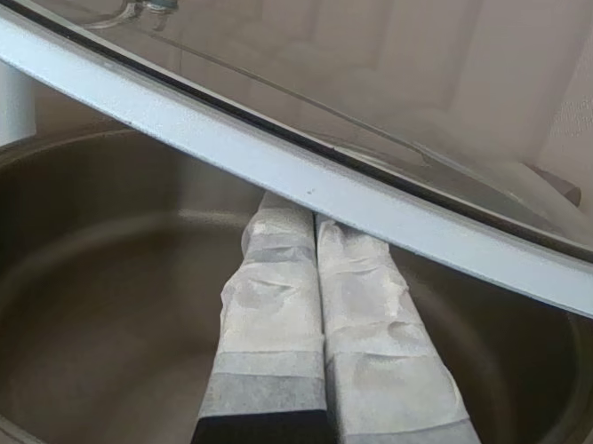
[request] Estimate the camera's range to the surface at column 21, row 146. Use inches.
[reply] 13.2 in
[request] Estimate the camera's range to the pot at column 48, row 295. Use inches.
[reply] 13.9 in
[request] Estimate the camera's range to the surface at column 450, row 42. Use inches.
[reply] 17.5 in
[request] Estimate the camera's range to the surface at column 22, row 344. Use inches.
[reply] 12.5 in
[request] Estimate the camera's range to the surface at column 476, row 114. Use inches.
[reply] 17.2 in
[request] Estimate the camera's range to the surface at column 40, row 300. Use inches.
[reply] 13.6 in
